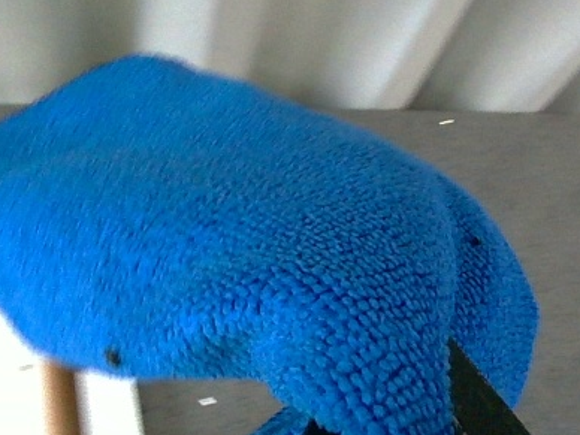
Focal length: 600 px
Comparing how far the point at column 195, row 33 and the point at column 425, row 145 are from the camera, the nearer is the point at column 195, row 33.
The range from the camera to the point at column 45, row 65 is 447 mm.
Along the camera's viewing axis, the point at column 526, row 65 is 519 mm out.
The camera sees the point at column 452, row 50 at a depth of 539 mm.
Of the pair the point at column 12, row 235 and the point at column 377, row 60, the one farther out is the point at column 377, row 60.
